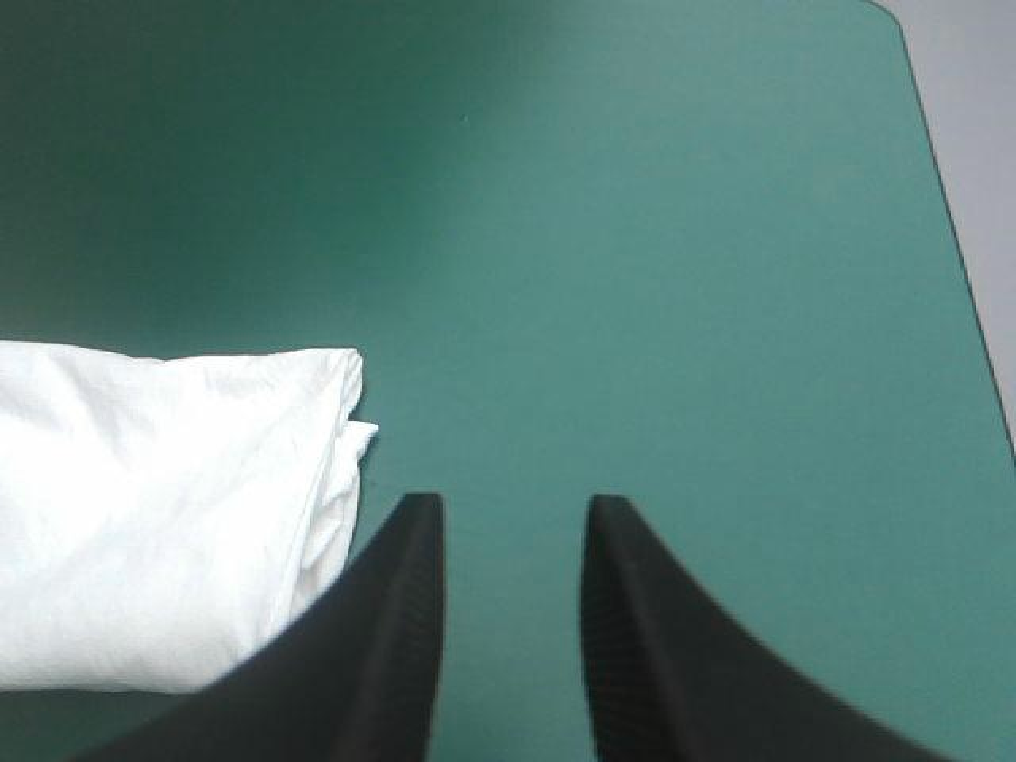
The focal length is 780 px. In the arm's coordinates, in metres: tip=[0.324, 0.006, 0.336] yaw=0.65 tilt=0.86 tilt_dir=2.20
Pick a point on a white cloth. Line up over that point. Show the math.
White cloth: pixel (181, 492)
Going straight down, the gripper lands at: (483, 694)
Error right in the image ~ -0.144 m
Error up in the image ~ 0.082 m
Image right, in the arm's axes = (cos(yaw), sin(yaw)) = (cos(0.65), sin(0.65)) = (0.796, 0.605)
Image up, in the arm's axes = (-sin(yaw), cos(yaw)) = (-0.605, 0.796)
Move = error right * image right + error up * image up = -0.144 * (0.796, 0.605) + 0.082 * (-0.605, 0.796) = (-0.164, -0.022) m
Target = tip + move = (0.324, 0.006) + (-0.164, -0.022) = (0.160, -0.016) m
Distance to move = sqrt((-0.164)**2 + (-0.022)**2) = 0.165 m
Lined up already (within 0.02 m)? 0.165 >= 0.02, so no
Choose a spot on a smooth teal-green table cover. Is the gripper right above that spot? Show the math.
Smooth teal-green table cover: pixel (629, 246)
Going straight down, the gripper lands at: (483, 694)
Error right in the image ~ 0.077 m
Error up in the image ~ 0.242 m
Image right, in the arm's axes = (cos(yaw), sin(yaw)) = (cos(0.65), sin(0.65)) = (0.796, 0.605)
Image up, in the arm's axes = (-sin(yaw), cos(yaw)) = (-0.605, 0.796)
Move = error right * image right + error up * image up = 0.077 * (0.796, 0.605) + 0.242 * (-0.605, 0.796) = (-0.085, 0.239) m
Target = tip + move = (0.324, 0.006) + (-0.085, 0.239) = (0.239, 0.245) m
Distance to move = sqrt((-0.085)**2 + 0.239**2) = 0.254 m
Lined up (within 0.02 m)? 0.254 >= 0.02, so no
